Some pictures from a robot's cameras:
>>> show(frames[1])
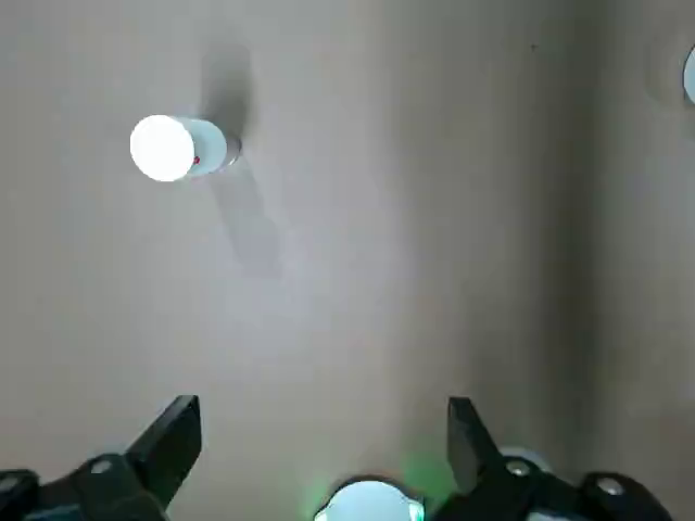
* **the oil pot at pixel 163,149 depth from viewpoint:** 38.4cm
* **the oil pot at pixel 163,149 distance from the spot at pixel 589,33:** 52.6cm
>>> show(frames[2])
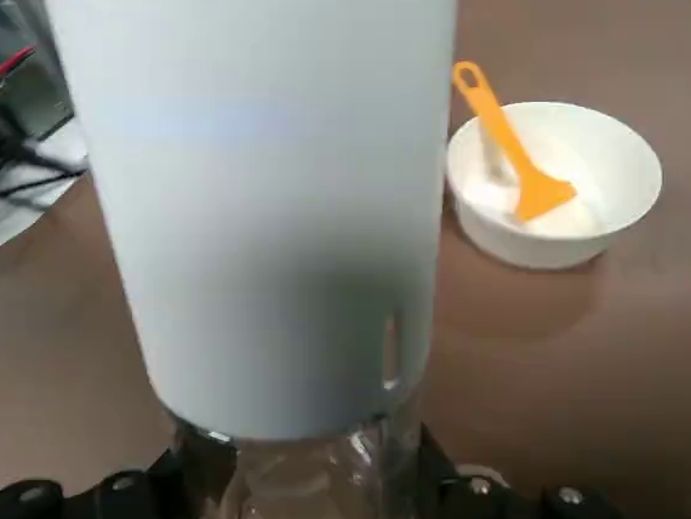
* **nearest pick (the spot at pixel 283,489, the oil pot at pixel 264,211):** the oil pot at pixel 264,211
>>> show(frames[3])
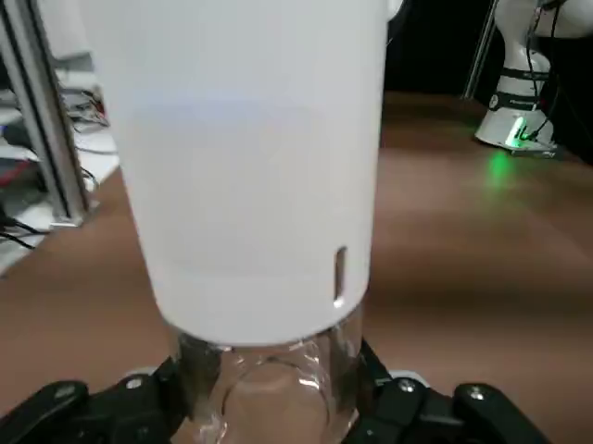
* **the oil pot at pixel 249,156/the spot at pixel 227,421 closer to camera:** the oil pot at pixel 249,156
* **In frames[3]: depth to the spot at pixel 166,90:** 6.2cm
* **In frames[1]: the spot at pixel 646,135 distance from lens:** 56.0cm
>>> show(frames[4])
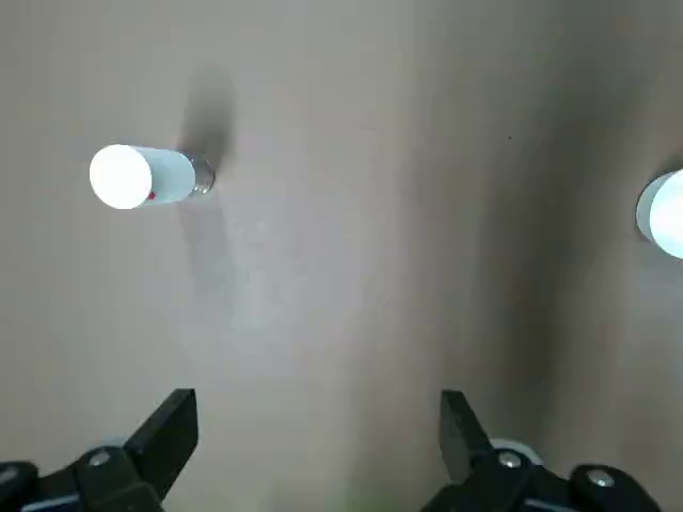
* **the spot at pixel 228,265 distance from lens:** 58.1cm
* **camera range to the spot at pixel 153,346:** 60.7cm
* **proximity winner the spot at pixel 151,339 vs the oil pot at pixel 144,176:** the oil pot at pixel 144,176
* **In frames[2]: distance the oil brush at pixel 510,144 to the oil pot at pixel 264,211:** 27.3cm
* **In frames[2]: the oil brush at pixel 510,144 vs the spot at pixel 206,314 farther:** the oil brush at pixel 510,144
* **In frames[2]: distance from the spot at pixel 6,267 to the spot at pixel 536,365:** 36.6cm
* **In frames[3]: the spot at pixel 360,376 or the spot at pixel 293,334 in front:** the spot at pixel 293,334
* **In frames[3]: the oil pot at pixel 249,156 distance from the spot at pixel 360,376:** 9.1cm
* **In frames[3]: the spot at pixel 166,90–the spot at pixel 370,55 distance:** 3.9cm
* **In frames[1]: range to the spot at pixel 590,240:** 60.0cm
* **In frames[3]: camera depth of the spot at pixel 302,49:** 6.1cm
